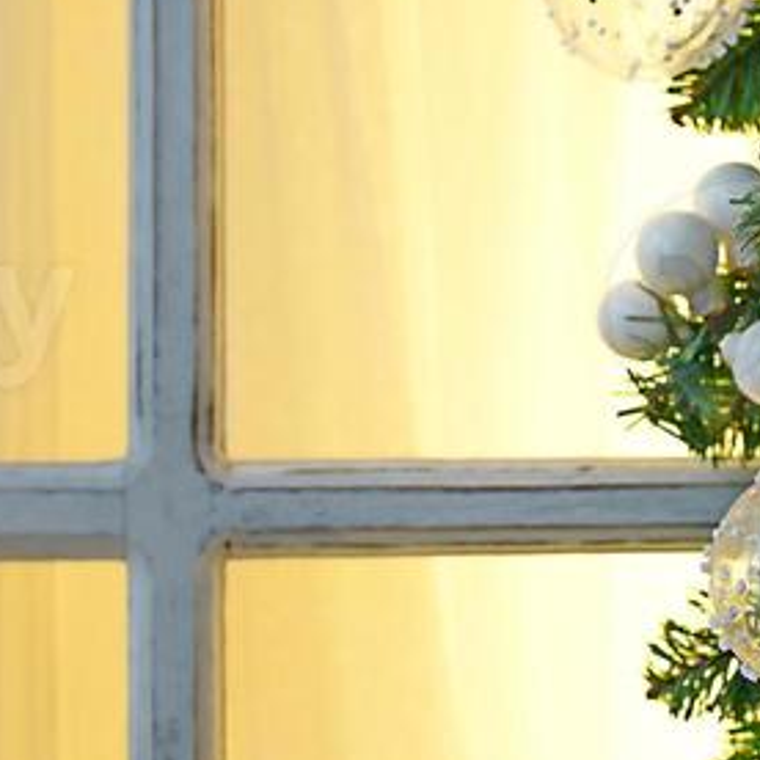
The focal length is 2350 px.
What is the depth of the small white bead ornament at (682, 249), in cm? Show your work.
Edges: (676, 209), (676, 297)
Actual size ~ 3.2 cm
Size in pixels = 297 - 209 = 88 px
Distance from the camera = focal length * actual size / size in pixels = 2350 * 3.2 / 88 = 85.5 cm
